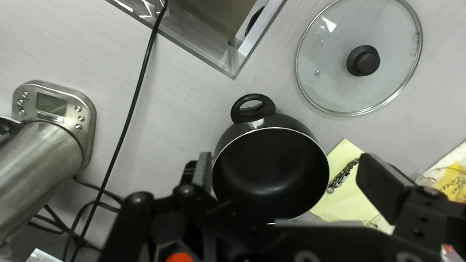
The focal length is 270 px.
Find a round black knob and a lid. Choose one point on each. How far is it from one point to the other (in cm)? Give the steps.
Round black knob: pixel (363, 62), depth ≈ 50.1 cm
Lid: pixel (359, 48), depth ≈ 50.5 cm
Gap across the image ≈ 2.7 cm
Depth gap = 50.5 - 50.1 = 0.4 cm
Total distance = √(gap across the image² + depth gap²) = √(2.7² + 0.4²) = 2.7 cm
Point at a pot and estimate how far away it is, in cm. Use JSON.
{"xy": [271, 172], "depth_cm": 65.9}
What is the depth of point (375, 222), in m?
0.739
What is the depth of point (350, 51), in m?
0.541
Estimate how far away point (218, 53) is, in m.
0.554
